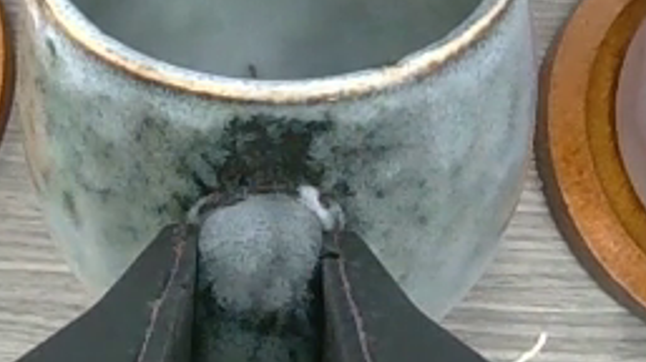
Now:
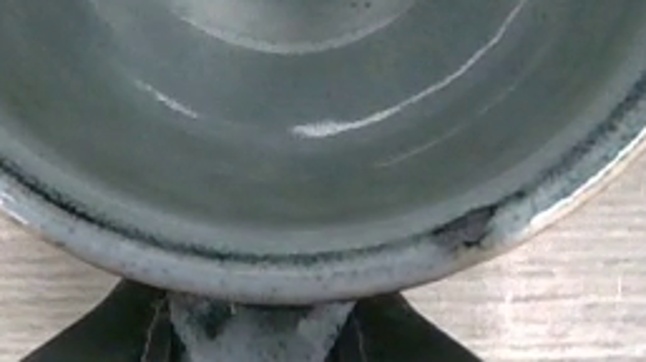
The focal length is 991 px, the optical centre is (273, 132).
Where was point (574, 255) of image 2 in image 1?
out of view
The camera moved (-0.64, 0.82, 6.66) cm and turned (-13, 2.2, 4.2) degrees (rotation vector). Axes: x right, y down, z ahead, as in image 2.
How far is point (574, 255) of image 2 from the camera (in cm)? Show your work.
Same point in image 1: out of view, so can't triangulate
Depth: about 18.3 cm
